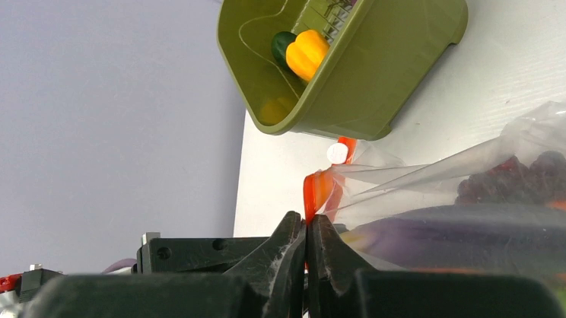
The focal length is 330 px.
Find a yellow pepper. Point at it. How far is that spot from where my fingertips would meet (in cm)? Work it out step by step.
Where the fingertips would meet: pixel (306, 221), depth ≈ 14.9 cm
Yellow pepper: pixel (306, 49), depth ≈ 49.9 cm
Ahead = object depth − fingertip depth = 49.9 − 14.9 = 35.0 cm
Right of the fingertips ≈ -0.6 cm
Down from the fingertips ≈ -21.8 cm
Distance = √(ahead² + right² + down²) = √(35.0² + (-0.6)² + (-21.8)²) = 41.2 cm
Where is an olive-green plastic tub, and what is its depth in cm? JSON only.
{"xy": [389, 36], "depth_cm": 33.1}
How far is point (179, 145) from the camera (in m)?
0.784
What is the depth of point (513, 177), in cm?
33.1
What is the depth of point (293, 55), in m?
0.515
